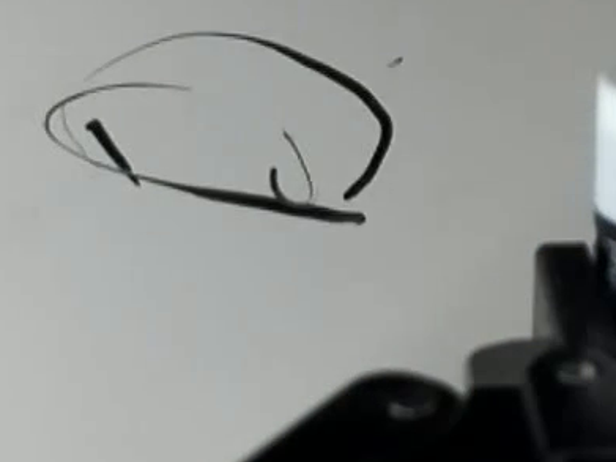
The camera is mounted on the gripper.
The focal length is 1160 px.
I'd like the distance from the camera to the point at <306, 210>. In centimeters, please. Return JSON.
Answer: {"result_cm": 32.6}
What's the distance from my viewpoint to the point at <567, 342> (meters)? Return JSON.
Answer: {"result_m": 0.137}
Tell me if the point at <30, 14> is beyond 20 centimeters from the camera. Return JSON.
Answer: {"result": true}
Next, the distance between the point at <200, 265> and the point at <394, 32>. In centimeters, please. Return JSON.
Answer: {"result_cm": 12.0}
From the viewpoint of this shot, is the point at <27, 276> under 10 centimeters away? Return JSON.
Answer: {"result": false}
